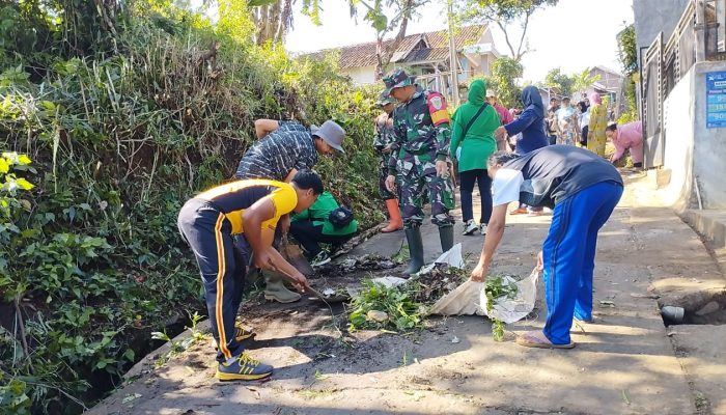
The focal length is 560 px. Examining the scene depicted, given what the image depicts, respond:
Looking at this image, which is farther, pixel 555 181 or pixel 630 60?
pixel 630 60

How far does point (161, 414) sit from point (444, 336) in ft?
5.84

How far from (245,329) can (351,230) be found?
6.57 feet

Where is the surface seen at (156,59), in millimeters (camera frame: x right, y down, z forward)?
(-1932, -1380, 5254)

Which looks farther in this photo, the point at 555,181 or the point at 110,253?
the point at 110,253

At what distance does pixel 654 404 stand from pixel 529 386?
59 cm

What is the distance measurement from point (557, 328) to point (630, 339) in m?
0.49

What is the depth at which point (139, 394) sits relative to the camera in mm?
3230

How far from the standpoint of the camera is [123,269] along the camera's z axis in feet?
14.5

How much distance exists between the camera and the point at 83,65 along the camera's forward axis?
4891 millimetres

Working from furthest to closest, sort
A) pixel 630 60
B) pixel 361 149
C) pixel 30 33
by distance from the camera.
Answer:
pixel 630 60
pixel 361 149
pixel 30 33

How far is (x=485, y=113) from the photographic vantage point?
6375mm

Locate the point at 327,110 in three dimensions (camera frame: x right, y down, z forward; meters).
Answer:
(-0.54, -1.46, 8.48)

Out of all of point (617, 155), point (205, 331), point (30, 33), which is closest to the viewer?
point (205, 331)

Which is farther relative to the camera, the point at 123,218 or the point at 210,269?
the point at 123,218

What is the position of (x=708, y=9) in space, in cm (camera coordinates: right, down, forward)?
(415, -237, 675)

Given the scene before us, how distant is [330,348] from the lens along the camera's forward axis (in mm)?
3676

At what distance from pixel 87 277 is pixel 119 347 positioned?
57 cm

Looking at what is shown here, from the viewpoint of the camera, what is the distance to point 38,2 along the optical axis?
518 centimetres

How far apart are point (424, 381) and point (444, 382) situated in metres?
0.11

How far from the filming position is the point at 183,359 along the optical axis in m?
3.68

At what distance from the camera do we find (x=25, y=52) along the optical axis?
5105 mm

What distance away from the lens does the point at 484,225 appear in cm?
652
